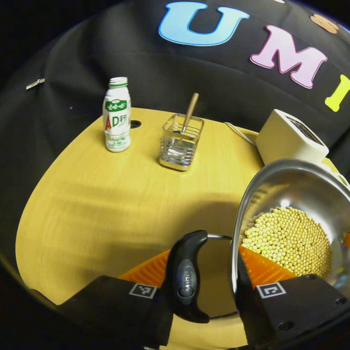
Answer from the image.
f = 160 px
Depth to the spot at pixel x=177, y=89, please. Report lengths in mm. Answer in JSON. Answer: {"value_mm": 560}
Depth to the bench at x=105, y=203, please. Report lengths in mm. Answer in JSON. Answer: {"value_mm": 269}
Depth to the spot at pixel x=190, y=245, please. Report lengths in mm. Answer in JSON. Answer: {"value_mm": 105}
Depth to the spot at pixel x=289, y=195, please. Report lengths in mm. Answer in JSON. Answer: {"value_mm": 190}
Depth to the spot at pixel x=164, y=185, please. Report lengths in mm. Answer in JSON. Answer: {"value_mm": 319}
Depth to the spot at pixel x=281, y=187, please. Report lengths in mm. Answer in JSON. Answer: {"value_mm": 183}
